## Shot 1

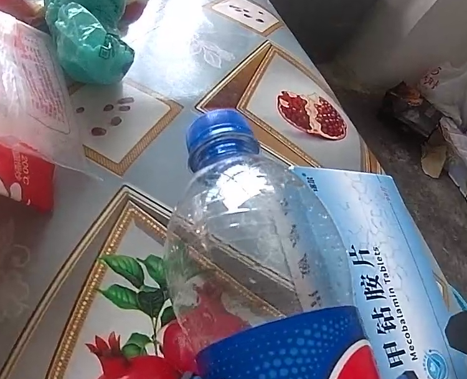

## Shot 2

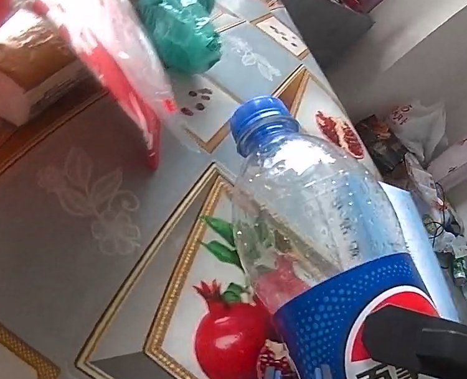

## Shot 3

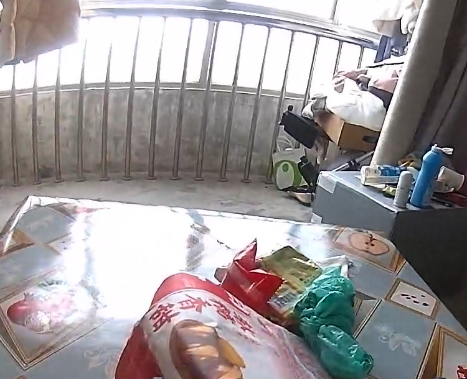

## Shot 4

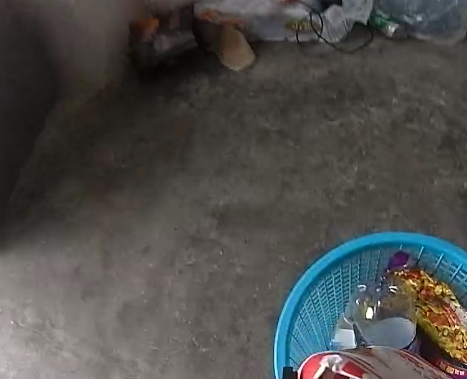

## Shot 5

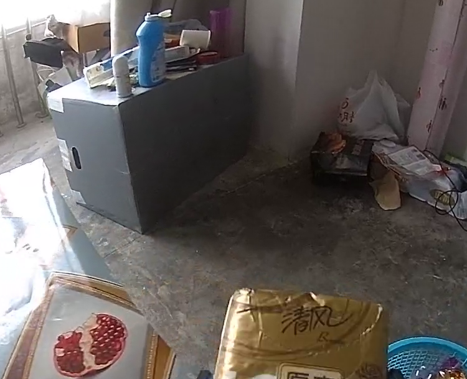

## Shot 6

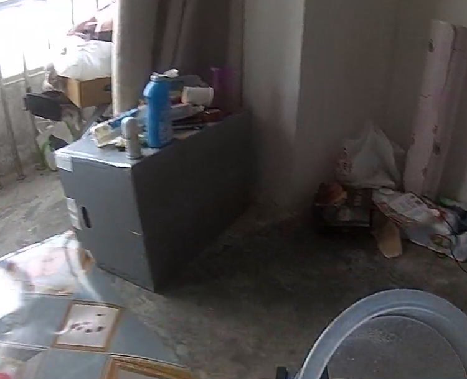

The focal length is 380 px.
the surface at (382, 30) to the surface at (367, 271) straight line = 100cm
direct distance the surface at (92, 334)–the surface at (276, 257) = 92cm
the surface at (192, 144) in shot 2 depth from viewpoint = 22cm
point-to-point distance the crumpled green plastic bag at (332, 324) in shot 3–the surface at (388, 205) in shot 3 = 79cm
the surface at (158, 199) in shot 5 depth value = 111cm
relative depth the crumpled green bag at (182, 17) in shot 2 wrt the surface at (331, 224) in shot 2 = 8cm
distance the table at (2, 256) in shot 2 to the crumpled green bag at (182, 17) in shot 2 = 16cm
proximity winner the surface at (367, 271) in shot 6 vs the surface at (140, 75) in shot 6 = The surface at (367, 271) in shot 6
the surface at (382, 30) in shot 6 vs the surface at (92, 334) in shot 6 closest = The surface at (92, 334) in shot 6
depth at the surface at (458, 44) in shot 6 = 113cm
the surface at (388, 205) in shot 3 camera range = 102cm
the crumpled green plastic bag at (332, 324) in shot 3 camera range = 30cm
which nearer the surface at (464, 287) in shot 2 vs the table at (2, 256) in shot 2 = The table at (2, 256) in shot 2
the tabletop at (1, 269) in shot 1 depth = 14cm
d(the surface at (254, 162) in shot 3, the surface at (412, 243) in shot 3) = 146cm
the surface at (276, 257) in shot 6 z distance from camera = 121cm
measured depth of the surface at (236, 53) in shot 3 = 218cm
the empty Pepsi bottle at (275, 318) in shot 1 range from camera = 10cm
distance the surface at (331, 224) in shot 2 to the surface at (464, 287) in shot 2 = 151cm
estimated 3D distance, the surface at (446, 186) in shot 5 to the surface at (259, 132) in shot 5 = 71cm
